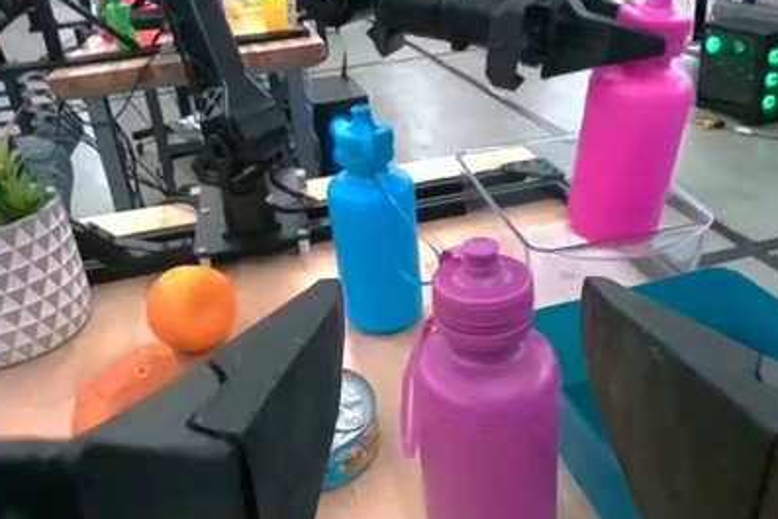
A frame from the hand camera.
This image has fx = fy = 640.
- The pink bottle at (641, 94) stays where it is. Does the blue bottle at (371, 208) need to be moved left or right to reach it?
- Right
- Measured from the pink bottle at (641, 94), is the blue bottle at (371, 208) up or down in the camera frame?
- Down
